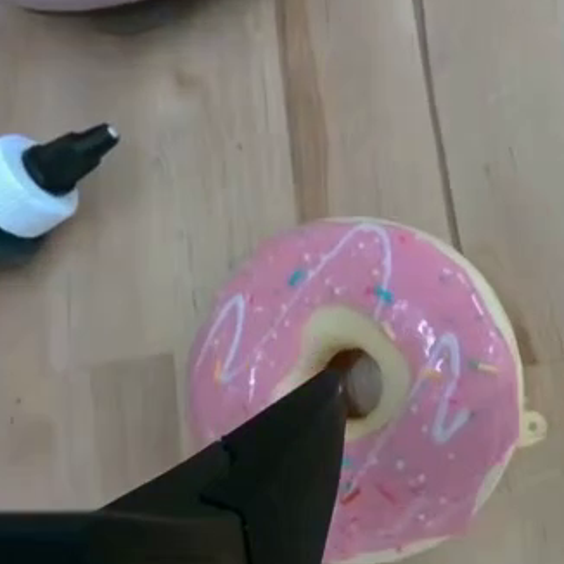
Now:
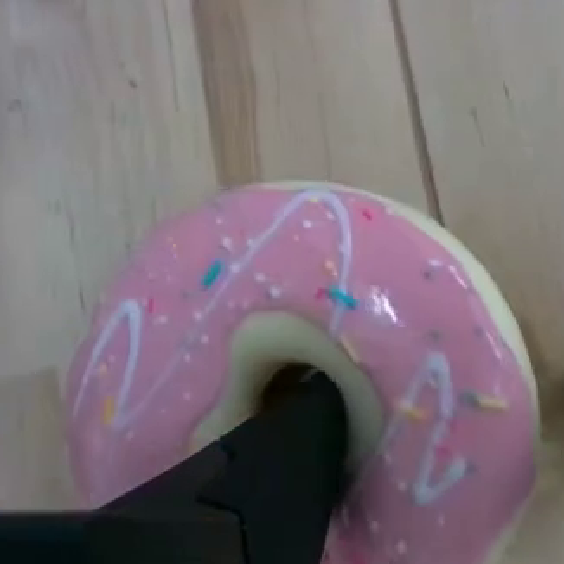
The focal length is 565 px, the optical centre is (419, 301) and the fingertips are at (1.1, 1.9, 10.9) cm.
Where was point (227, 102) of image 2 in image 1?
[306, 161]
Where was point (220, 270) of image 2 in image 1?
[301, 276]
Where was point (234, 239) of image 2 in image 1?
[311, 255]
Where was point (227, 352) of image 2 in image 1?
[301, 331]
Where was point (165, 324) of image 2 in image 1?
[261, 312]
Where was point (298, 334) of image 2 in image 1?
[351, 320]
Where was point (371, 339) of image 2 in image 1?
[403, 323]
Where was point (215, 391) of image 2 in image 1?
[291, 359]
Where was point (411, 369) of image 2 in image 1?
[431, 344]
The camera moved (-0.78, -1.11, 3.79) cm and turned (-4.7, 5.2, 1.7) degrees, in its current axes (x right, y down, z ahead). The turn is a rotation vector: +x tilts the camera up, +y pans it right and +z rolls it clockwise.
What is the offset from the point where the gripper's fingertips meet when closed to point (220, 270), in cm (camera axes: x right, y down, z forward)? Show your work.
Same point in image 1: (301, 276)
Lens distortion: small
Corrected for the turn = (301, 276) rotated by (4.7, -5.2, -1.7) degrees = (244, 233)
Parallax in y = 233 - 270 = -37 px
Pixels from centre = 233 - 301 = -68 px
Depth = (focal length · move down - pixels from centre · move ahead) / parallax = (565 · (-1.11) - (-68) · 3.79) / (-37) = (-627.15 - (-257.72)) / (-37) = -369.43 / (-37) = 10.0 cm
Right of the camera = (x - centre x) · depth / focal length = (220 - 419) · 10.0 / 565 = -3.5 cm
Down from the camera = (y - centre y) · depth / focal length = (270 - 301) · 10.0 / 565 = -0.5 cm
From the fingertips = (right, down, depth) - fingertips = (-3.5, -0.5, 10.0) - (1.1, 1.9, 10.9) = (-4.6, -2.4, -0.9) cm
Is that point where the fingertips would close? no
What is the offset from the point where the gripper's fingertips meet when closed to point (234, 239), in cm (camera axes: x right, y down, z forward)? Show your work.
Same point in image 1: (311, 255)
Lens distortion: small
Corrected for the turn = (311, 255) rotated by (4.7, -5.2, -1.7) degrees = (253, 210)
Parallax in y = 210 - 239 = -29 px
Pixels from centre = 210 - 301 = -91 px
Depth = (focal length · move down - pixels from centre · move ahead) / parallax = (565 · (-1.11) - (-91) · 3.79) / (-29) = (-627.15 - (-344.89)) / (-29) = -282.26 / (-29) = 9.7 cm
Right of the camera = (x - centre x) · depth / focal length = (234 - 419) · 9.7 / 565 = -3.2 cm
Down from the camera = (y - centre y) · depth / focal length = (239 - 301) · 9.7 / 565 = -1.1 cm
From the fingertips = (right, down, depth) - fingertips = (-3.2, -1.1, 9.7) - (1.1, 1.9, 10.9) = (-4.3, -3.0, -1.2) cm
Is that point where the fingertips would close? no
